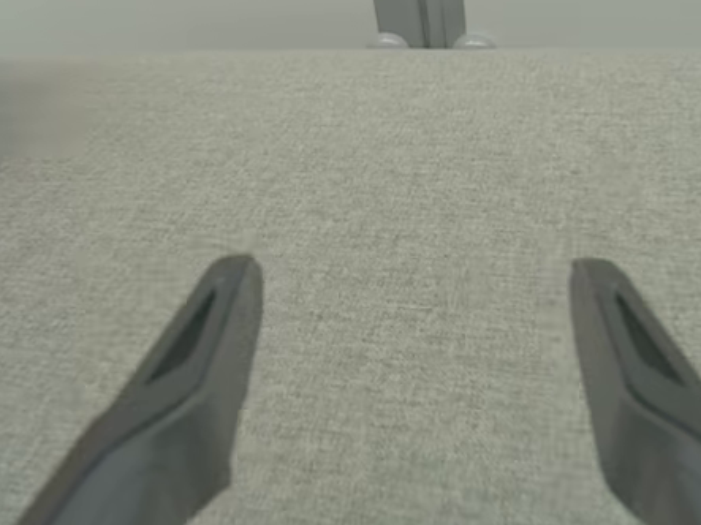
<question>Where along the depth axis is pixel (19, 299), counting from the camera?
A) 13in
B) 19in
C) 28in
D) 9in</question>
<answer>D)</answer>
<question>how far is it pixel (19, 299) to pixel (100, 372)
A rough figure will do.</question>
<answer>2in</answer>
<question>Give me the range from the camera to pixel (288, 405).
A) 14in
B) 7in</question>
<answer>B)</answer>
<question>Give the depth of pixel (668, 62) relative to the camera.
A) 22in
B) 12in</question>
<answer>B)</answer>
